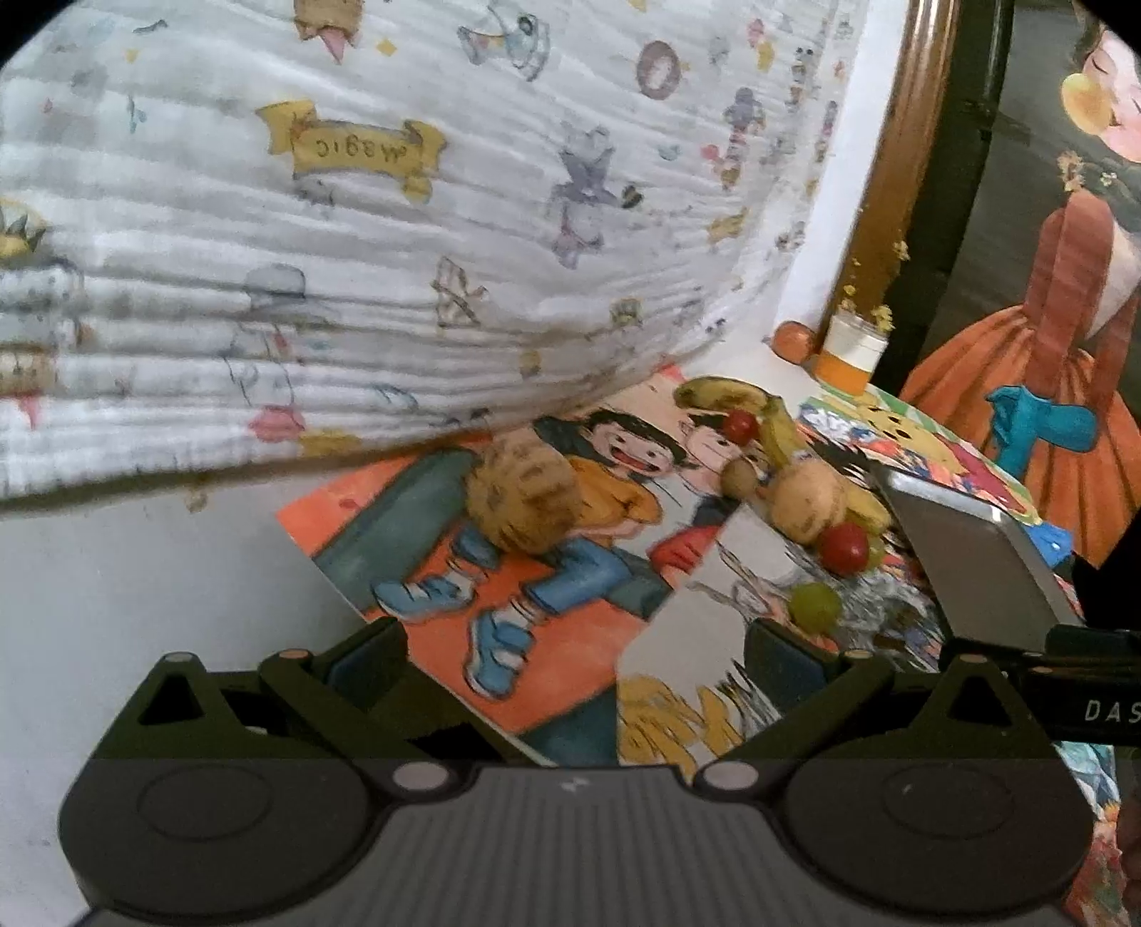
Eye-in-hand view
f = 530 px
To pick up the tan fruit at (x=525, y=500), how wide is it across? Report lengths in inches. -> Roughly 2.0 in.
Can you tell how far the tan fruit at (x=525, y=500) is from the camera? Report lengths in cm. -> Roughly 21.5 cm.
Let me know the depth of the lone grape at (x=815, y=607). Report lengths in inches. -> Roughly 9.4 in.
